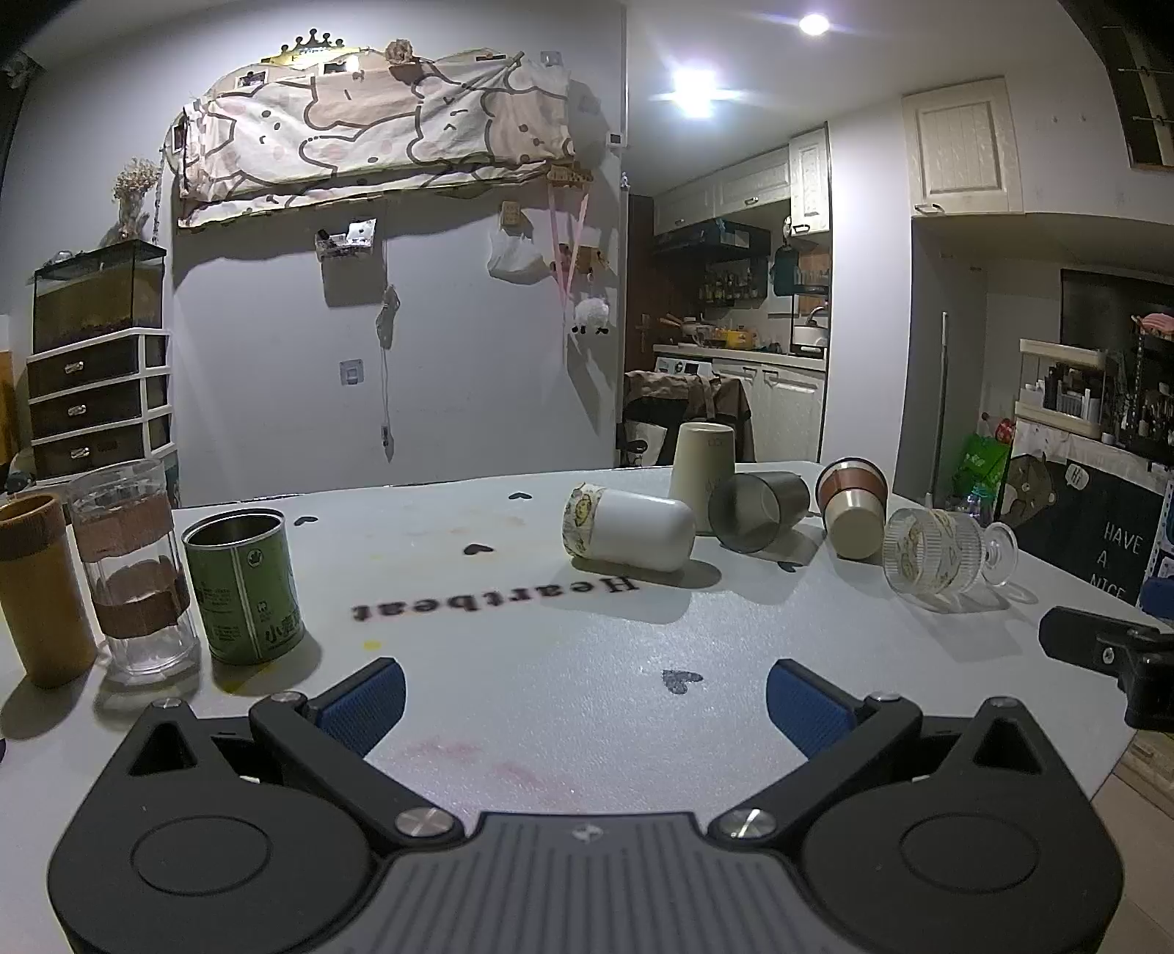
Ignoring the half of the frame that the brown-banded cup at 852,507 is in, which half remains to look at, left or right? Left.
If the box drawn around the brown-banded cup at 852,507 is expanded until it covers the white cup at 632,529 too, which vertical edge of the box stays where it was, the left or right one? Right.
